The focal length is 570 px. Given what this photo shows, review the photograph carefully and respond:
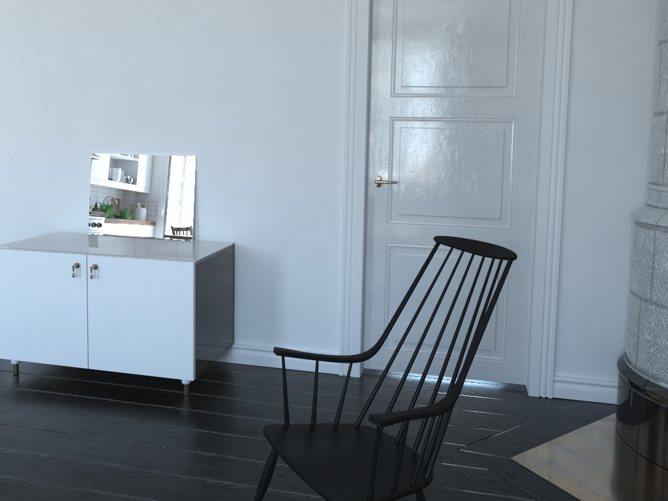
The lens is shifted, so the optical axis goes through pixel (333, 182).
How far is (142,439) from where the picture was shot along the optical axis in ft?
8.46

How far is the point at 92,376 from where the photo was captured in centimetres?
324

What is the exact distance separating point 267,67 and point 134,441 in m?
2.03

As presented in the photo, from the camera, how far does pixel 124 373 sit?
3.28 m

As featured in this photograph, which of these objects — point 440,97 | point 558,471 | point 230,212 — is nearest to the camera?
point 558,471

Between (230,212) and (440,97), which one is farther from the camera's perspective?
(230,212)

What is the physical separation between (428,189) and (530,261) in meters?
0.67

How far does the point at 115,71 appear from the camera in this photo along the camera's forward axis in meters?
3.51

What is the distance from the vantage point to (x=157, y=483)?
2258 mm

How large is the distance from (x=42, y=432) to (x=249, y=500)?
111 centimetres

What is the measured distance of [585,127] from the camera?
2.97 metres

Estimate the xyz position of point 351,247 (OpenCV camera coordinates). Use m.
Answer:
(0.10, 0.37, 3.25)

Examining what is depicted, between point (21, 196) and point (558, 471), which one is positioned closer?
point (558, 471)

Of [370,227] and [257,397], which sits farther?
[370,227]

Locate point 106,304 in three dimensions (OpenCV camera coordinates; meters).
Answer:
(-1.18, 0.64, 2.99)

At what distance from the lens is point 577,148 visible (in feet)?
9.80

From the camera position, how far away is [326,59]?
10.6ft

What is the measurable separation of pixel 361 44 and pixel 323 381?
189 cm

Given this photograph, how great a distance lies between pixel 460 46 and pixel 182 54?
5.30 feet

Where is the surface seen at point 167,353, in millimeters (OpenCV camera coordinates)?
(-850, 880, 2942)

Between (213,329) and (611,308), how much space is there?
7423 mm

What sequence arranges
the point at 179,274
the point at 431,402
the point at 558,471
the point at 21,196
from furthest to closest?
the point at 21,196 > the point at 179,274 > the point at 558,471 > the point at 431,402

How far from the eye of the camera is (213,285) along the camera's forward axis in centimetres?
954
